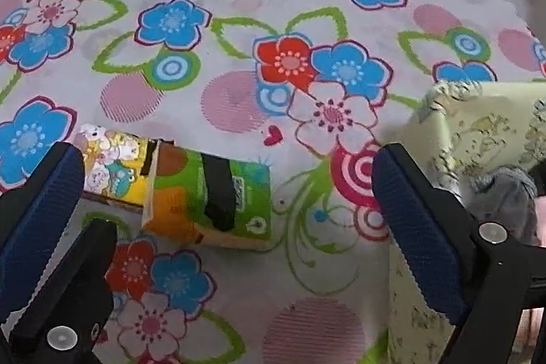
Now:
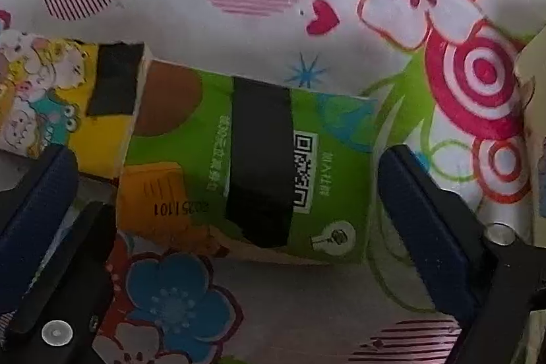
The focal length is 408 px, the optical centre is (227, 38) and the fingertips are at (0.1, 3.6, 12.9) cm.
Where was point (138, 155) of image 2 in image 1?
[161, 185]
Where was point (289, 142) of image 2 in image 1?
[231, 181]
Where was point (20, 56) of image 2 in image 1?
[96, 139]
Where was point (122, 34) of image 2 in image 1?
[159, 134]
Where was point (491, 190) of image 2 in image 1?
[364, 233]
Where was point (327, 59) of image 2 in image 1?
[273, 158]
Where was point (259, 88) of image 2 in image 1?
[214, 157]
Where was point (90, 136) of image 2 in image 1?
[142, 185]
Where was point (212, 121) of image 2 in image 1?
[195, 170]
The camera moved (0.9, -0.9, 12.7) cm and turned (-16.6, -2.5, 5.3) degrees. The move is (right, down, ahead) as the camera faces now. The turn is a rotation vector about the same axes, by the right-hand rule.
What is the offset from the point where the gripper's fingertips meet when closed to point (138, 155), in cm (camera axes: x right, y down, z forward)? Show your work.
Match in image 1: (161, 185)
Lens distortion: too large to triangulate
Depth by eye ~ 11.1 cm
Right of the camera = (x - centre x) * depth / focal length = (138 - 227) * 11.1 / 408 = -2.4 cm
Down from the camera = (y - centre y) * depth / focal length = (155 - 38) * 11.1 / 408 = 3.2 cm
Offset = (right, down, depth) - fingertips = (-2.4, 3.2, 11.1) - (0.1, 3.6, 12.9) = (-2.5, -0.4, -1.8) cm
Between the fingers? maybe
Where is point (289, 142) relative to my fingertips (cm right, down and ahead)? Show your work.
Match in image 1: (231, 181)
Lens distortion: too large to triangulate
Depth by eye ~ 11.2 cm
Right of the camera = (x - centre x) * depth / focal length = (289 - 227) * 11.2 / 408 = 1.7 cm
Down from the camera = (y - centre y) * depth / focal length = (142 - 38) * 11.2 / 408 = 2.9 cm
Offset = (right, down, depth) - fingertips = (1.7, 2.9, 11.2) - (0.1, 3.6, 12.9) = (1.6, -0.7, -1.7) cm
Between the fingers? maybe
